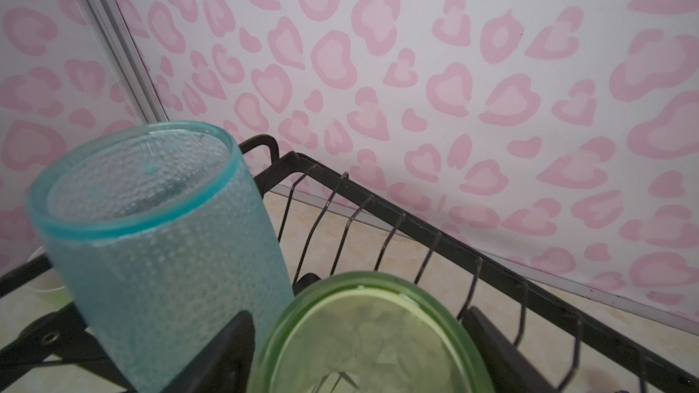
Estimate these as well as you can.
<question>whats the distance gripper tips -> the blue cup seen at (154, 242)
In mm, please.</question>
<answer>67mm</answer>
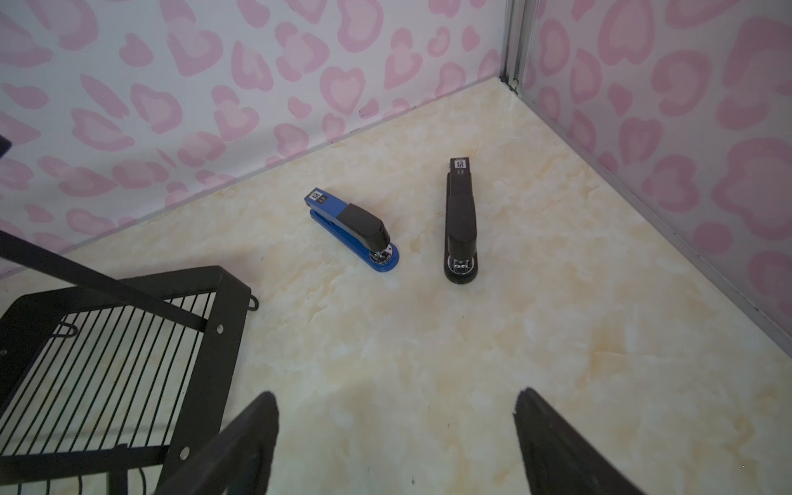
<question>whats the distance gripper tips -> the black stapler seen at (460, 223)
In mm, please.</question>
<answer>202mm</answer>
